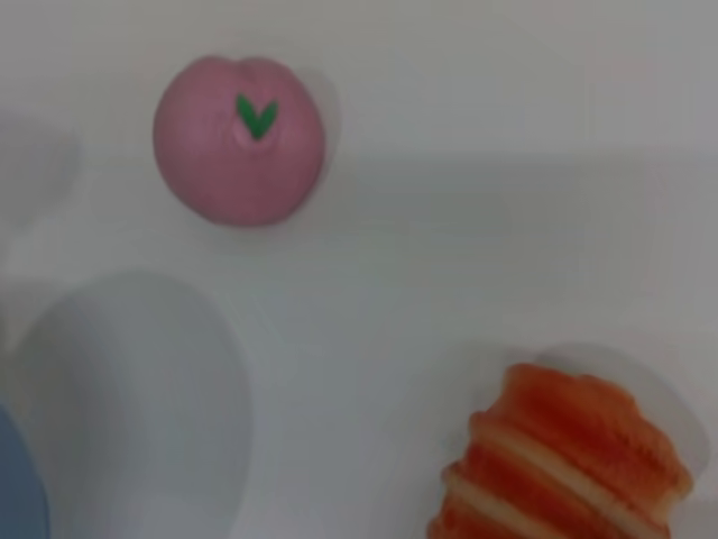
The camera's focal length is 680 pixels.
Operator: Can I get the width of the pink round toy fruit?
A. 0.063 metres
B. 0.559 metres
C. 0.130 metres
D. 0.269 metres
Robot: A. 0.063 metres
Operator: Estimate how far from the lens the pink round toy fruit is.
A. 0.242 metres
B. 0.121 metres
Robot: A. 0.242 metres
